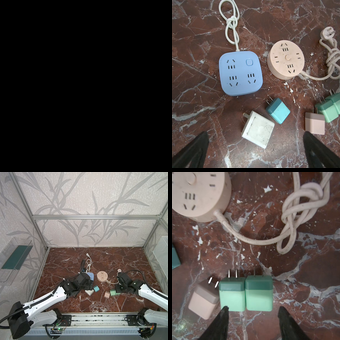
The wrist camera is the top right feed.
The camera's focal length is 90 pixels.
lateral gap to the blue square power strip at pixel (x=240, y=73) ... Left by 0.034 m.
